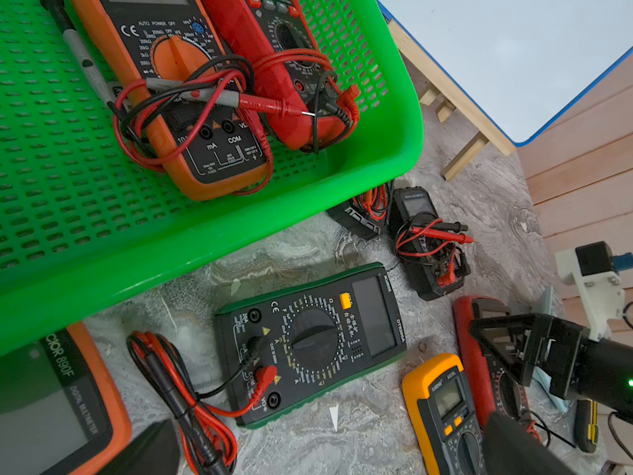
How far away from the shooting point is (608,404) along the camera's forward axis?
28.2 cm

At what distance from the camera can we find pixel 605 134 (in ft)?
1.792

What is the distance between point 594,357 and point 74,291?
394 millimetres

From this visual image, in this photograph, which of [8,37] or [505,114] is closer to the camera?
[8,37]

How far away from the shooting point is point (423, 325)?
353 millimetres

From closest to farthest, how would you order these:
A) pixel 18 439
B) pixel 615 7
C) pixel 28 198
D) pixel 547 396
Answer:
1. pixel 18 439
2. pixel 28 198
3. pixel 615 7
4. pixel 547 396

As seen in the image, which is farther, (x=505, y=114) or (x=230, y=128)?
(x=505, y=114)

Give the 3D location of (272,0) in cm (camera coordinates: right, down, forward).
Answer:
(-3.5, -18.1, 27.3)

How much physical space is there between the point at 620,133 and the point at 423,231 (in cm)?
47.7

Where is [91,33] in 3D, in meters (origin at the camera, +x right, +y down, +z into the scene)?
(-0.140, -0.119, 0.215)

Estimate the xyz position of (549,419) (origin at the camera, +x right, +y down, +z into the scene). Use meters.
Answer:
(0.331, 0.241, 0.443)

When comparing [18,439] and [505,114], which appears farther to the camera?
[505,114]

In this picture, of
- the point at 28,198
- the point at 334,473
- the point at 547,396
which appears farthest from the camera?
the point at 547,396

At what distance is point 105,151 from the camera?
22.7 centimetres

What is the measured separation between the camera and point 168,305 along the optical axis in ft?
0.738

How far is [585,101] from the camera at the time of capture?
22.40 inches

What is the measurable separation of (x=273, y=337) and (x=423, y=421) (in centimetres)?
17.0

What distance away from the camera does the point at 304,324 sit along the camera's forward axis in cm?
24.7

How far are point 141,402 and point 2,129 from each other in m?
0.172

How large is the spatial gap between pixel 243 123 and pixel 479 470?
0.355 meters

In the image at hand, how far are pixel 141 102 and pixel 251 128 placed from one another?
0.241 feet

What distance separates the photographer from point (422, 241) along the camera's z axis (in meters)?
0.336

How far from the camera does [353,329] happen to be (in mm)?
268
